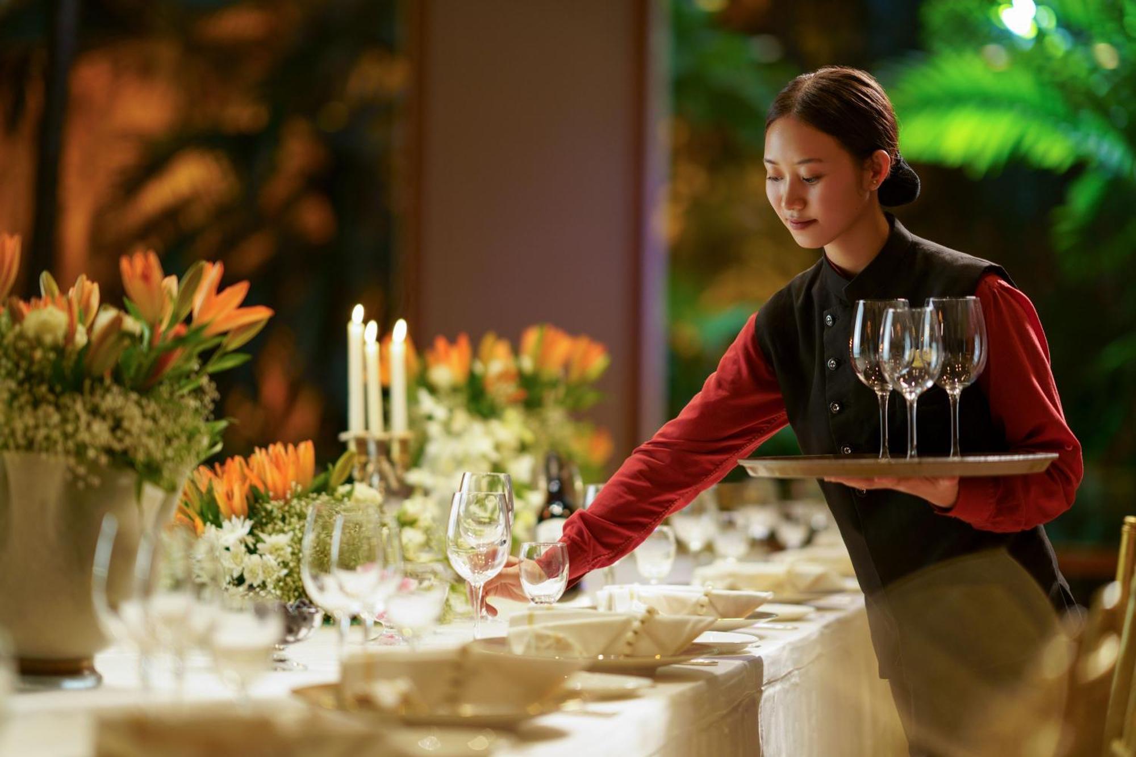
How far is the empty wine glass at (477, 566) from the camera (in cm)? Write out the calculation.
Edge pixels: (477, 491), (477, 636)
Actual span ≈ 19.3 cm
Span in pixels = 636 - 491 = 145 px
Focal length ≈ 3650 px
Depth = focal length * actual span / span in pixels = 3650 * 19.3 / 145 = 485.8 cm
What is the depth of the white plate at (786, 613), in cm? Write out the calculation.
Edge pixels: (757, 610), (814, 612)
Actual span ≈ 8.5 cm
Span in pixels = sqrt((814 - 757)^2 + (612 - 610)^2) = 57 px
Depth = focal length * actual span / span in pixels = 3650 * 8.5 / 57 = 544.3 cm
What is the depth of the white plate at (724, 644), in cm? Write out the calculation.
Edge pixels: (694, 640), (757, 642)
Actual span ≈ 8.5 cm
Span in pixels = sqrt((757 - 694)^2 + (642 - 640)^2) = 63 px
Depth = focal length * actual span / span in pixels = 3650 * 8.5 / 63 = 492.5 cm
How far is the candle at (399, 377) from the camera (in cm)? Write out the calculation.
Edge pixels: (398, 320), (399, 435)
Actual span ≈ 17.8 cm
Span in pixels = sqrt((399 - 398)^2 + (435 - 320)^2) = 115 px
Depth = focal length * actual span / span in pixels = 3650 * 17.8 / 115 = 565.0 cm
